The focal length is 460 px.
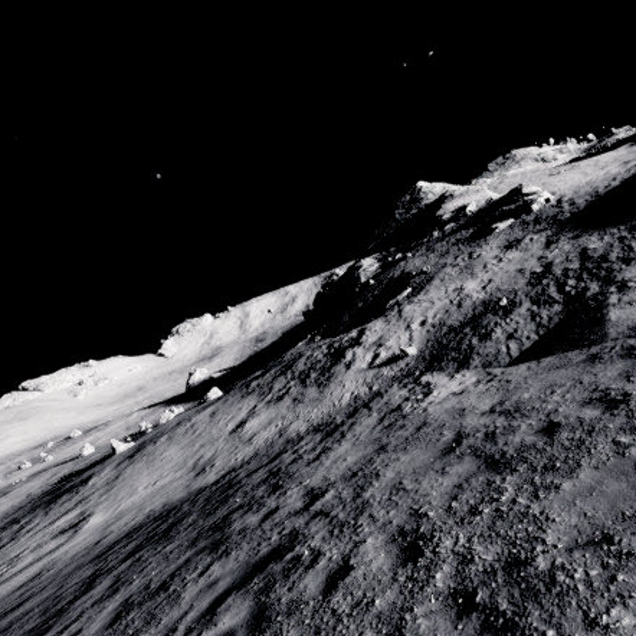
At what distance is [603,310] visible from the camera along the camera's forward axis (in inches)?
563

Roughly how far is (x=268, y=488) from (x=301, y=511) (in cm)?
313

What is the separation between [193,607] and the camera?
7.32m

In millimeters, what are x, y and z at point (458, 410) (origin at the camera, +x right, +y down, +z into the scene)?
(3333, 2193, 11363)

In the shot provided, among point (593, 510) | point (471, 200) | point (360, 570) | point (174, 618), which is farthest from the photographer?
point (471, 200)

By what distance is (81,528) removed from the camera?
19761 millimetres

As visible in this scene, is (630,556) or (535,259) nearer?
(630,556)

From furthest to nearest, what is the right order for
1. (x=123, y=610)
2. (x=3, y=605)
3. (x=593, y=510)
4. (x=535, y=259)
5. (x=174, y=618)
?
(x=535, y=259), (x=3, y=605), (x=123, y=610), (x=174, y=618), (x=593, y=510)

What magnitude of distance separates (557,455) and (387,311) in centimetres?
2775

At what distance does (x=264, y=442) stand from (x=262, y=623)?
13.7 meters

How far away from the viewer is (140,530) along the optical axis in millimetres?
14985

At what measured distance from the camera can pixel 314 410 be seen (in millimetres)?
20880

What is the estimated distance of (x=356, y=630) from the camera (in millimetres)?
5010

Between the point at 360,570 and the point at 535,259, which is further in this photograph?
the point at 535,259

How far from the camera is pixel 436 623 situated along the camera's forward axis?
4.58 metres

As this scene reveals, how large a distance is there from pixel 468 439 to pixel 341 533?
3108mm

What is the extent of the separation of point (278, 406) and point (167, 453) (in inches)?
265

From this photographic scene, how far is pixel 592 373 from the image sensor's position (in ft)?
31.5

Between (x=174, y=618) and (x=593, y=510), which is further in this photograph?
(x=174, y=618)

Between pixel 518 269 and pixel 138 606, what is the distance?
2308cm

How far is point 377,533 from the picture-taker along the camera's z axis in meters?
6.94

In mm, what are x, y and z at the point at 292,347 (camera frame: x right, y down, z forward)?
(-2758, 3024, 48877)

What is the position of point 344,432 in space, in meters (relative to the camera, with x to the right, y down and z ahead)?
(0.81, 3.58, 14.89)
